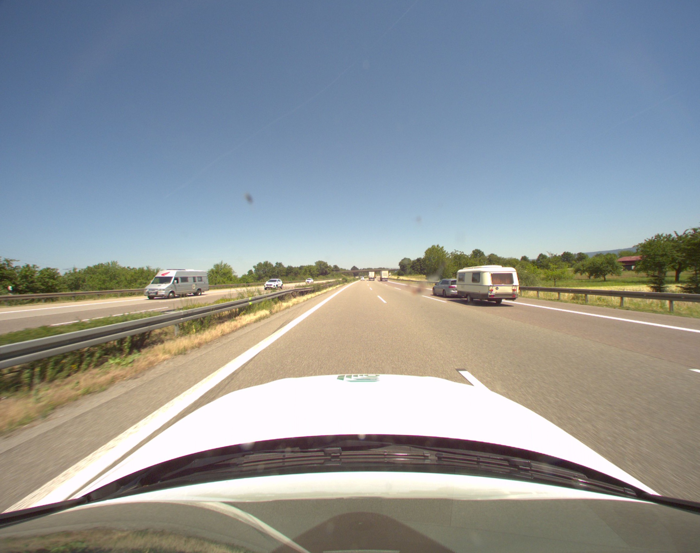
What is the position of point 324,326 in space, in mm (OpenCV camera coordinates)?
(-942, 1605, 8204)

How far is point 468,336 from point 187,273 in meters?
26.7

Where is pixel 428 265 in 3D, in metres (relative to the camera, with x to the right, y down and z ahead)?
(16.43, -2.09, 58.58)

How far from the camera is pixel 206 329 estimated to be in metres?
8.06

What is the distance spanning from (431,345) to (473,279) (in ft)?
33.9

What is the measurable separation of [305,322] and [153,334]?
14.3 feet

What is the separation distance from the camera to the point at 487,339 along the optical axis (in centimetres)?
635

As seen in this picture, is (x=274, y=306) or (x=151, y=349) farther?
(x=274, y=306)

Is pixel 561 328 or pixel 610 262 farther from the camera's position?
pixel 610 262

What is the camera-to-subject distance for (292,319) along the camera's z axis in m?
9.86

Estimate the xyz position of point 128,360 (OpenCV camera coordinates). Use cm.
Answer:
(-425, 158, 491)

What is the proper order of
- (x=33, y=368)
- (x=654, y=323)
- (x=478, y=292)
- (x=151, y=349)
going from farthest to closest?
(x=478, y=292) > (x=654, y=323) > (x=151, y=349) > (x=33, y=368)

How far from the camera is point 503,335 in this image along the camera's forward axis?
22.3 ft

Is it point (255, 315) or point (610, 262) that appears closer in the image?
point (255, 315)

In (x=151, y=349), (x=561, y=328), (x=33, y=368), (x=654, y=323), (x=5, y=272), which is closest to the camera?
(x=33, y=368)

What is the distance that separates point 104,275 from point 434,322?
91983mm

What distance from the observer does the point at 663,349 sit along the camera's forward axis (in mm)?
5438

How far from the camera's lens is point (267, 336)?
278 inches

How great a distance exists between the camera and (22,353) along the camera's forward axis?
12.0ft

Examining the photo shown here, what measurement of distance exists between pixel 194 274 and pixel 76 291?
10248 mm

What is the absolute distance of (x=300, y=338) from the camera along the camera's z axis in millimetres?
6667

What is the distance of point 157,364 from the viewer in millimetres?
4941

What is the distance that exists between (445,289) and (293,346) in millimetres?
16107
